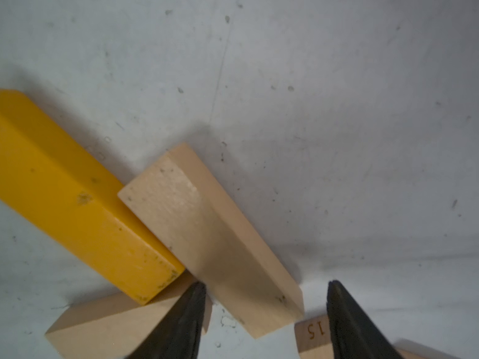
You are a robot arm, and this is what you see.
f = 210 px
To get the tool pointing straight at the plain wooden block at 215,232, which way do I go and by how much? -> 2.1 cm to the left and 3.1 cm up
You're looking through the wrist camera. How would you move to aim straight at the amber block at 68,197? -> 7.3 cm to the left and 4.7 cm up
